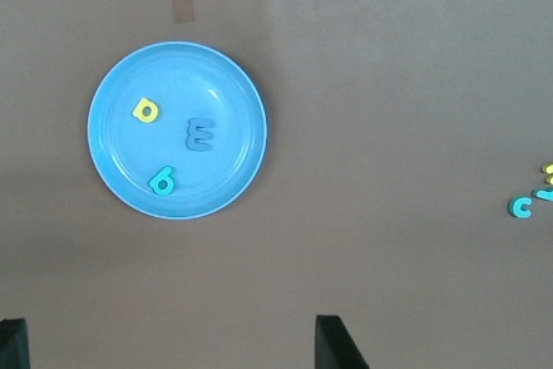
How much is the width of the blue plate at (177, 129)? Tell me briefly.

The blue plate at (177, 129) is approximately 0.198 metres in width.

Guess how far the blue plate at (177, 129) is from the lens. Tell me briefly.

In camera coordinates, the blue plate at (177, 129) has a depth of 0.556 metres.

